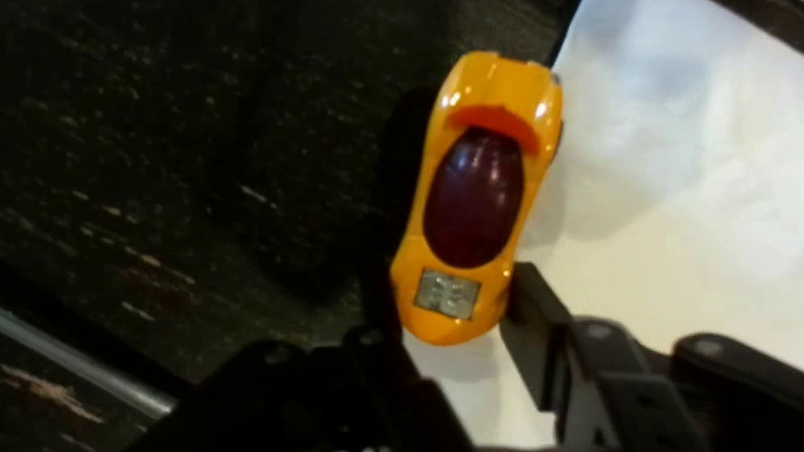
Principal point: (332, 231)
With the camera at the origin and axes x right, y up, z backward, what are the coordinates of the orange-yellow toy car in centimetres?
(3.5, 2.3, -14.2)
